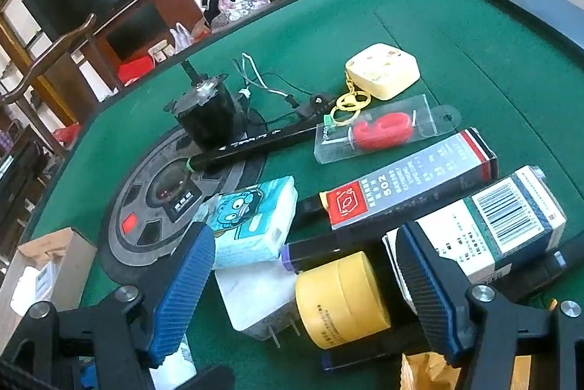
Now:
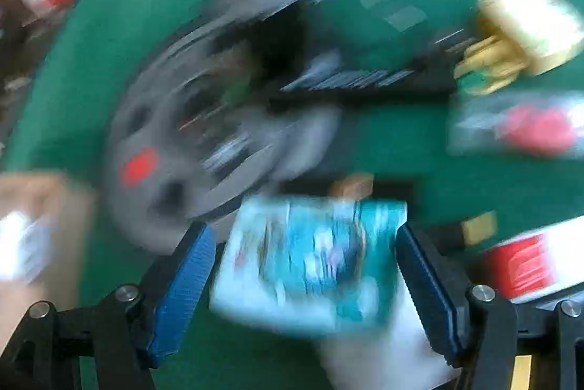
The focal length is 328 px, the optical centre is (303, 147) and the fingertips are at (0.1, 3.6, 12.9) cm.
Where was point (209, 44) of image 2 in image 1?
[179, 142]
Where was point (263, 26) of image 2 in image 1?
[201, 114]
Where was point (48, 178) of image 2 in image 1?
[63, 233]
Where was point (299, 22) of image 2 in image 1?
[225, 109]
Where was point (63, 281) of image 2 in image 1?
[67, 305]
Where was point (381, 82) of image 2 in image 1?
[274, 134]
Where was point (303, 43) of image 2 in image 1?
[232, 125]
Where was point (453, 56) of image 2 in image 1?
[325, 106]
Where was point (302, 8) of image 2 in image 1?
[225, 97]
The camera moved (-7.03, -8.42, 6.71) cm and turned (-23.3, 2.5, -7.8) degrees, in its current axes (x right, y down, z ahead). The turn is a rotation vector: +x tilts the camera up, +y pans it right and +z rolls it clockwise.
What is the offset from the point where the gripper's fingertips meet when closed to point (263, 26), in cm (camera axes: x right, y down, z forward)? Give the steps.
Match in image 1: (201, 114)
Lens distortion: small
With the camera's turn undone = (201, 114) rotated by (23.3, -2.5, 7.8) degrees = (185, -55)
Shift in y = -55 - 26 = -81 px
Pixels from centre = -55 - 147 = -202 px
Depth = (focal length × move down - pixels from centre × move ahead) / shift = (328 × (-8.42) - (-202) × 6.71) / (-81) = (-2761.76 - (-1355.42)) / (-81) = -1406.34 / (-81) = 17.4 cm
Right of the camera ≈ -2.2 cm
Down from the camera ≈ -6.7 cm
From the fingertips = (right, down, depth) - fingertips = (-2.2, -6.7, 17.4) - (0.1, 3.6, 12.9) = (-2.3, -10.3, 4.5) cm
Is that point where the fingertips would close? no
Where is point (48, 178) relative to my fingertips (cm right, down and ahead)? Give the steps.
Match in image 1: (63, 233)
Lens distortion: too large to triangulate
Depth ≈ 20.8 cm
Right of the camera ≈ -21.0 cm
Down from the camera ≈ 2.6 cm
From the fingertips = (right, down, depth) - fingertips = (-21.0, 2.6, 20.8) - (0.1, 3.6, 12.9) = (-21.1, -1.0, 7.9) cm
Is that point where the fingertips would close? no
